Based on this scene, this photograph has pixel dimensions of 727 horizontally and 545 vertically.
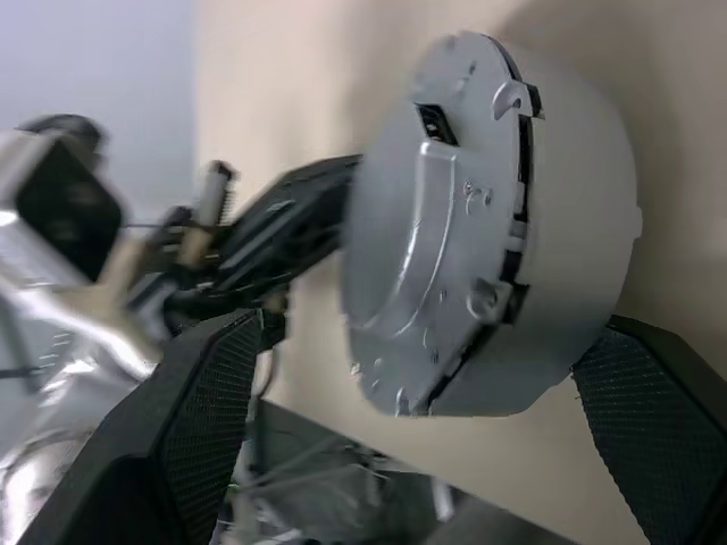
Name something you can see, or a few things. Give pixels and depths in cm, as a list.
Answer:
- motor housing (544, 261): 6.9 cm

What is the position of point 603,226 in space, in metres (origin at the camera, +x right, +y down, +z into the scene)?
(0.040, -0.007, 0.072)

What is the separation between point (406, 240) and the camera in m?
0.082

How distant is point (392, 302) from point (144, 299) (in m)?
0.099

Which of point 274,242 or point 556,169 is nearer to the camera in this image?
point 556,169

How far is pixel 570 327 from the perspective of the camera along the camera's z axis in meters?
0.076

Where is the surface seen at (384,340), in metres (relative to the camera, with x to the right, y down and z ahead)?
(0.006, 0.015, 0.099)

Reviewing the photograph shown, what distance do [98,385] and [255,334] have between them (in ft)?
0.452

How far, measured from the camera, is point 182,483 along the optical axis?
0.197 feet

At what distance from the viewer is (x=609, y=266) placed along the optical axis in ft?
0.242

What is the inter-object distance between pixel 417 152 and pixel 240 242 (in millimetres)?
78

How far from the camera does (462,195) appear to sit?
0.077 metres

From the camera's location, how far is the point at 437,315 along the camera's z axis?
3.14 inches

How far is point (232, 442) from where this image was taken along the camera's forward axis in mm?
81

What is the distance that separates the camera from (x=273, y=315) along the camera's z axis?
0.549ft

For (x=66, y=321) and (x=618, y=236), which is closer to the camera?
(x=618, y=236)

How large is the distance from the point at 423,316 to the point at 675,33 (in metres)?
0.075

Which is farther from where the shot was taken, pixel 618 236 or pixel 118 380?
pixel 118 380
